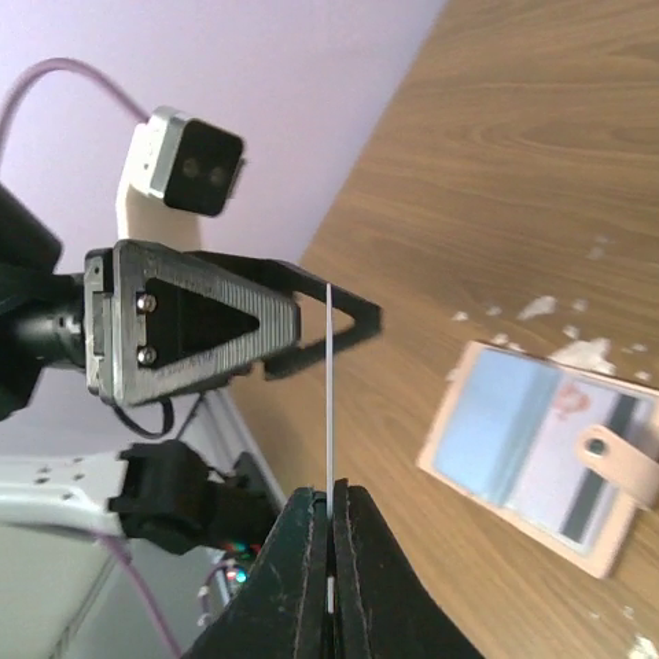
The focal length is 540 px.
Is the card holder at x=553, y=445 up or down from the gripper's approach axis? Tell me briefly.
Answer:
Move down.
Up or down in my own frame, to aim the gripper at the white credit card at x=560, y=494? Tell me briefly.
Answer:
The gripper should go down.
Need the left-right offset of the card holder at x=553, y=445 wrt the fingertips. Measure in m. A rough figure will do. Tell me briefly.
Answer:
Close to 0.14 metres right.
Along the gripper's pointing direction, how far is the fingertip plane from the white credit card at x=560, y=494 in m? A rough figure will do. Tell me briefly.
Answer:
Approximately 0.16 metres.
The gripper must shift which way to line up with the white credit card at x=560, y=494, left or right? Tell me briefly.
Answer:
Pretty sure it's right.
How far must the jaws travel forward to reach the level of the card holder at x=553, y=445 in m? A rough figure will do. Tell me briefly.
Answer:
Approx. 0.19 metres.
